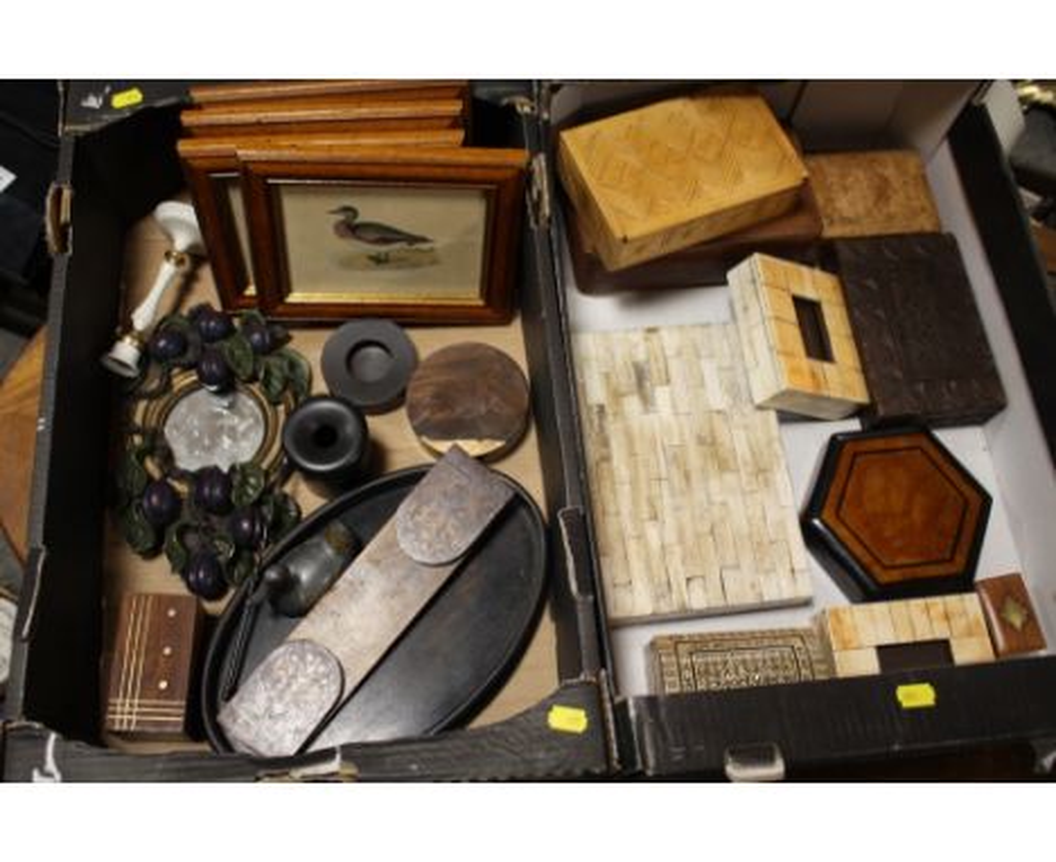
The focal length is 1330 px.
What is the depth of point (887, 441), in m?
1.081
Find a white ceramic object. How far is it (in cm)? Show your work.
Pixel: (163, 280)
Edges: (120, 375), (190, 206)
Apparent size = √((190 - 120)² + (375 - 206)²) = 183 px
Physical size ≈ 15.1 cm
Depth = focal length × physical size / apparent size = 1330 × 15.1 / 183 = 109.7 cm
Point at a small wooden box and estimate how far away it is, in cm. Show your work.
Pixel: (678, 174)
Edges: (569, 195), (795, 152)
Apparent size = √((795 - 569)² + (195 - 152)²) = 230 px
Physical size ≈ 18.4 cm
Depth = focal length × physical size / apparent size = 1330 × 18.4 / 230 = 106.4 cm
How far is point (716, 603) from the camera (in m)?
1.028
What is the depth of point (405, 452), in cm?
109.2
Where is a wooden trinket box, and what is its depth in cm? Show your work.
Pixel: (684, 477)
Edges: (639, 330), (727, 612)
Apparent size = √((727 - 639)² + (612 - 330)²) = 295 px
Physical size ≈ 23.7 cm
Depth = focal length × physical size / apparent size = 1330 × 23.7 / 295 = 106.9 cm
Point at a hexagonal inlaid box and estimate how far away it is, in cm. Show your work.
Pixel: (896, 515)
Edges: (820, 472), (975, 563)
Apparent size = √((975 - 820)² + (563 - 472)²) = 180 px
Physical size ≈ 14.4 cm
Depth = focal length × physical size / apparent size = 1330 × 14.4 / 180 = 106.4 cm
